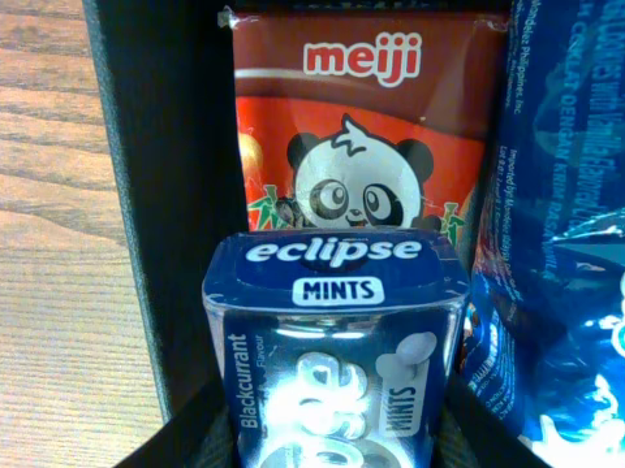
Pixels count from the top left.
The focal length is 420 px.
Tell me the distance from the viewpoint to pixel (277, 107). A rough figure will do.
3 inches.
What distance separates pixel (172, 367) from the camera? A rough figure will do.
4 inches.
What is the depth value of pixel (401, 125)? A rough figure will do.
3 inches.
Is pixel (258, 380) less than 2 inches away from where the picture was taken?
Nope.
